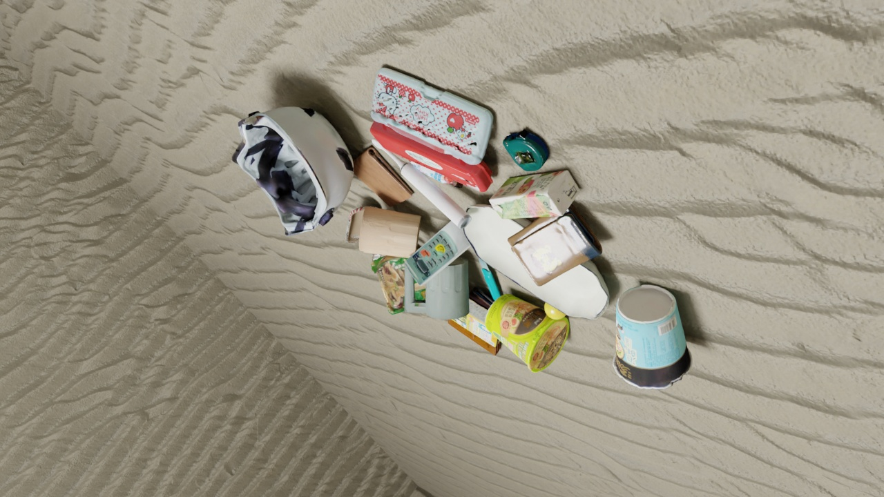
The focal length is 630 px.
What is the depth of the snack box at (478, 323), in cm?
126.7
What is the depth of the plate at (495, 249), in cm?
99.8
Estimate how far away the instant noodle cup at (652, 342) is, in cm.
89.9
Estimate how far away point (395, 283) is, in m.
1.241
